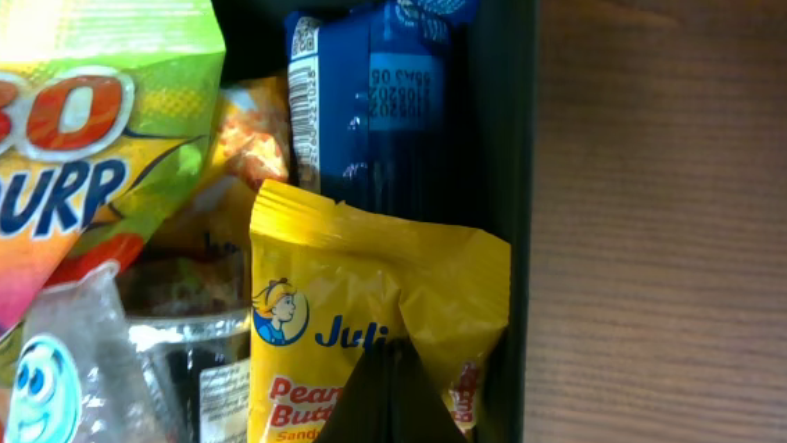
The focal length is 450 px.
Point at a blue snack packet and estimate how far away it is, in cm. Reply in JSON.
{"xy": [369, 57], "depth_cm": 10.2}
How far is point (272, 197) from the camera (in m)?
0.09
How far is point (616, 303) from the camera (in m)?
0.15
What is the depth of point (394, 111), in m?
0.10
